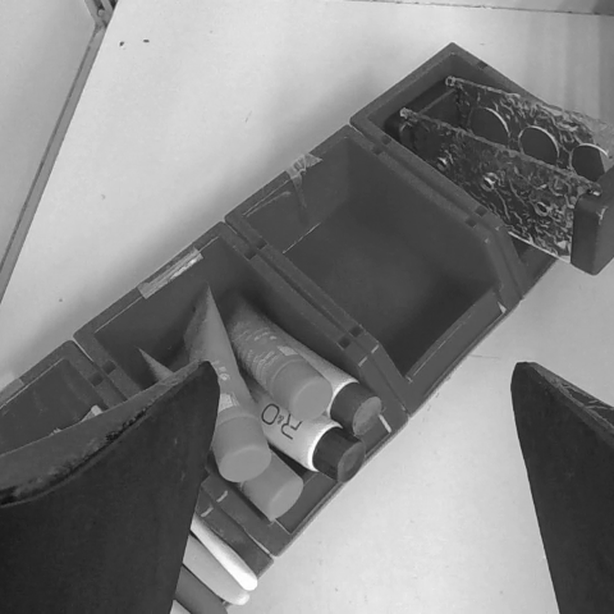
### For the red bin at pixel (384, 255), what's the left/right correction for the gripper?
right by 15 millimetres

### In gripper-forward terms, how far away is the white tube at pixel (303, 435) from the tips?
67 millimetres

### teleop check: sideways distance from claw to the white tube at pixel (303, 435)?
left by 36 millimetres

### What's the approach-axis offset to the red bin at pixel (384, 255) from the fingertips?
240 millimetres

